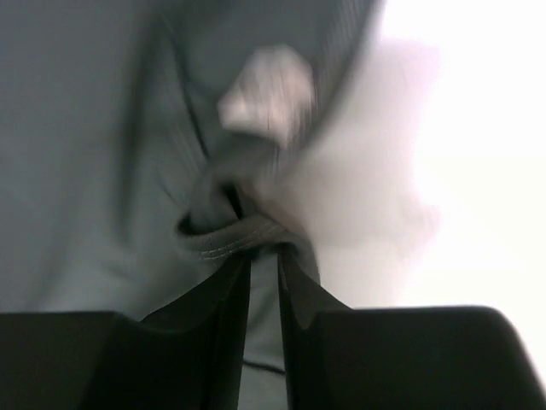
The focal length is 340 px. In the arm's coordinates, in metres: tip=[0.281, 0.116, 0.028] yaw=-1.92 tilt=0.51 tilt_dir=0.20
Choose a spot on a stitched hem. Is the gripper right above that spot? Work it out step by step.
Stitched hem: pixel (226, 239)
Where the gripper would land: (267, 243)
Error right in the image ≈ -0.018 m
Error up in the image ≈ 0.002 m
Image right, in the arm's axes = (cos(yaw), sin(yaw)) = (cos(-1.92), sin(-1.92)) = (-0.342, -0.940)
Image up, in the arm's axes = (-sin(yaw), cos(yaw)) = (0.940, -0.342)
Move = error right × image right + error up × image up = -0.018 × (-0.342, -0.940) + 0.002 × (0.940, -0.342) = (0.008, 0.016) m
Target = tip + move = (0.281, 0.116) + (0.008, 0.016) = (0.289, 0.132) m
Length of the move = √(0.008² + 0.016²) = 0.018 m
Lined up (within 0.02 m)? 0.018 < 0.02, so yes
